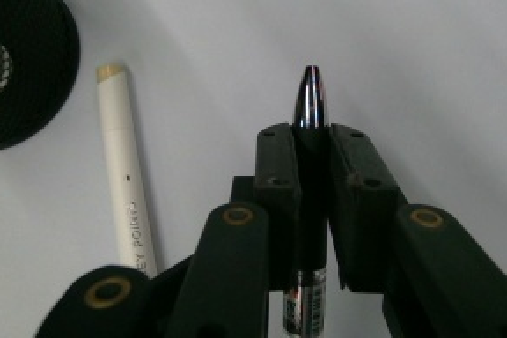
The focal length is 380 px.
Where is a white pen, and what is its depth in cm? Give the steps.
Pixel: (117, 120)
Endpoints: (108, 174), (139, 169)
Size in pixels = sqrt((139 - 108)**2 + (174 - 169)**2) = 31 px
True size ~ 1.2 cm
Depth = focal length * true size / size in pixels = 380 * 1.2 / 31 = 14.7 cm
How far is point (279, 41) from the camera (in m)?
0.17
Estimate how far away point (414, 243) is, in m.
0.06
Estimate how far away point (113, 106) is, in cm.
15.5
